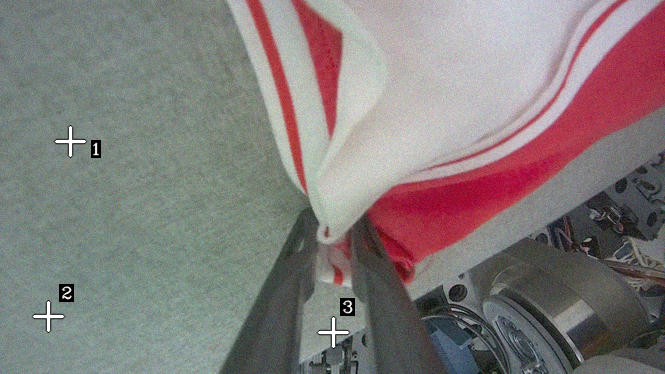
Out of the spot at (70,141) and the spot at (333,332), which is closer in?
spot at (70,141)
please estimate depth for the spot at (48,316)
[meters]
0.114
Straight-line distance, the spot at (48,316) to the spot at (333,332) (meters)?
0.126
